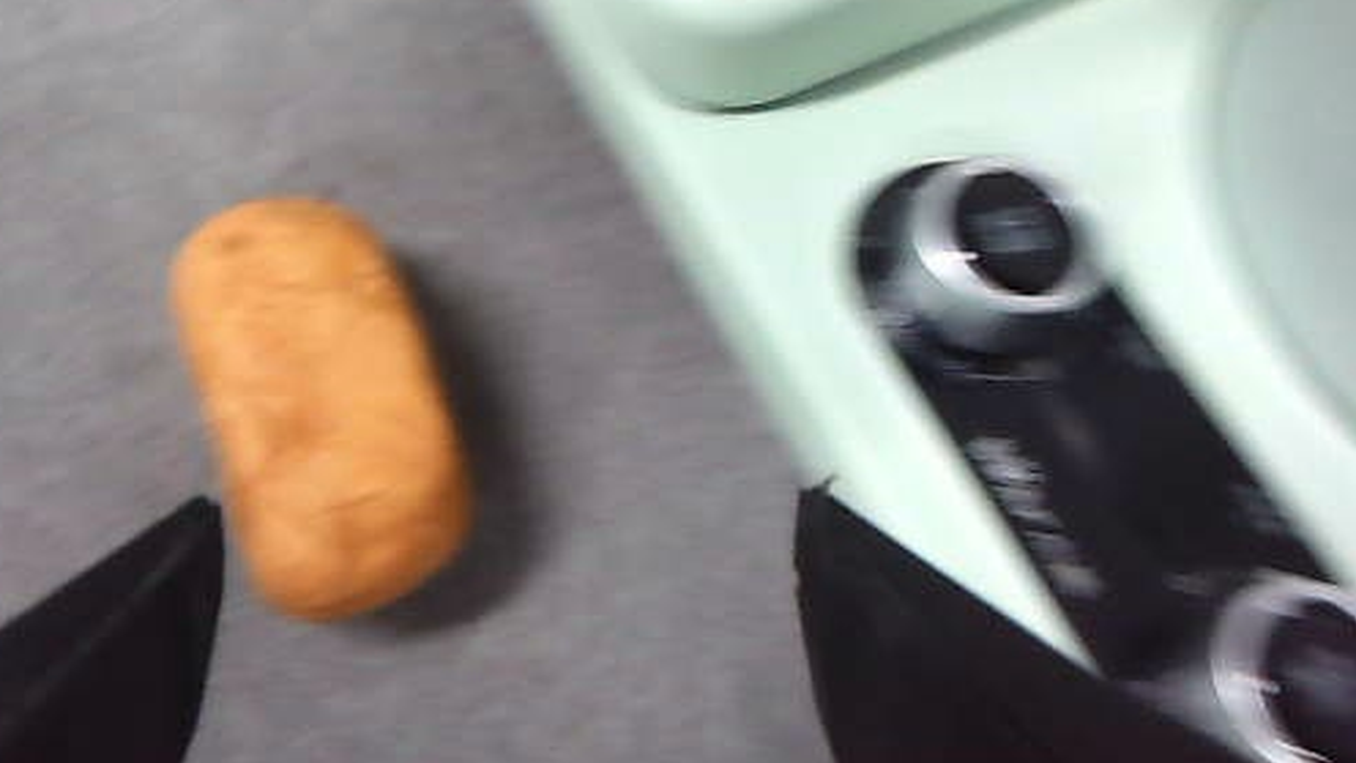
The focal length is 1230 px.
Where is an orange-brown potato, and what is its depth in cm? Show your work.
Position in the image: (315, 400)
Edges: (266, 201), (383, 606)
Size in pixels = √((383 - 266)² + (606 - 201)²) = 422 px
Actual size ≈ 8.8 cm
Depth = focal length · actual size / size in pixels = 1230 · 8.8 / 422 = 25.6 cm
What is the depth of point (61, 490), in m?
0.280
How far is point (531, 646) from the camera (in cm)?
26.6
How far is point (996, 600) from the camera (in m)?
0.217
